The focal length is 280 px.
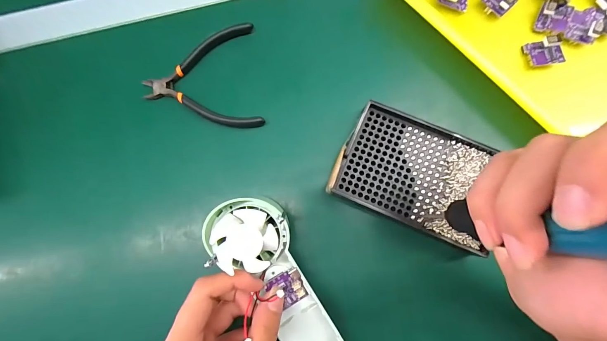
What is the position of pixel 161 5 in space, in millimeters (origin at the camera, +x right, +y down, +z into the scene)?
(-245, -285, 490)

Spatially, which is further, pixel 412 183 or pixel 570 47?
pixel 570 47

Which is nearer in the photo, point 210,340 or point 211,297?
point 211,297

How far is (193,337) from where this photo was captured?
0.18 m

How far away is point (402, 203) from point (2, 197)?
38.8 centimetres

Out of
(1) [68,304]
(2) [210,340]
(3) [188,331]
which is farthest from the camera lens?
(1) [68,304]

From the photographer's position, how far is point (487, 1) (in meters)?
0.27

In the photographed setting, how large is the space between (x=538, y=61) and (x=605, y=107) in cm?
7.7

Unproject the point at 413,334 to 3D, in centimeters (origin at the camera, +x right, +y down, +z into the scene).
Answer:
(10.0, 14.9, 25.7)

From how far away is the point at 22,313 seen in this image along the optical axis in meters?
0.29

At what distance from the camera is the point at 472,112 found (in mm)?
274

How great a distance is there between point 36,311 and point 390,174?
39.5cm

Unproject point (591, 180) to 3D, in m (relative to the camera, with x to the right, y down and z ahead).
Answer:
(0.090, 0.003, 0.088)

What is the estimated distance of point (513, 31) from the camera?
0.27 m

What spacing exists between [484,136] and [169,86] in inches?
12.12

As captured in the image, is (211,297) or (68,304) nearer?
(211,297)

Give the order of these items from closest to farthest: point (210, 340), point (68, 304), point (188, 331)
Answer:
point (188, 331) < point (210, 340) < point (68, 304)

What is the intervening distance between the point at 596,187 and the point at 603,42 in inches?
11.40

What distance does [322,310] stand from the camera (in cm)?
22.8

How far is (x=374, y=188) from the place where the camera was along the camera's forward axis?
9.74 inches

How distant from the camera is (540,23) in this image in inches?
10.62

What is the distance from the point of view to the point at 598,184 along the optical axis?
87 millimetres

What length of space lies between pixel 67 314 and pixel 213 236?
294 mm
